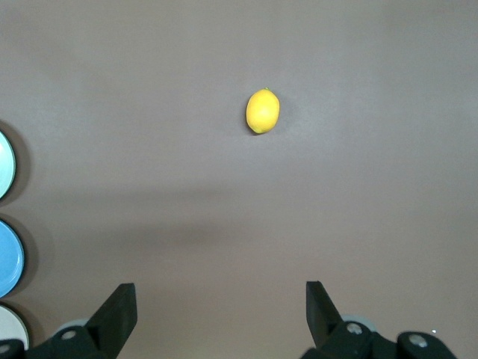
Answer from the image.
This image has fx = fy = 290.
The real width of the lemon is roughly 0.061 m.
The direct distance between the blue plate near [12, 257] and the lemon near [263, 105] works out to 0.619 m.
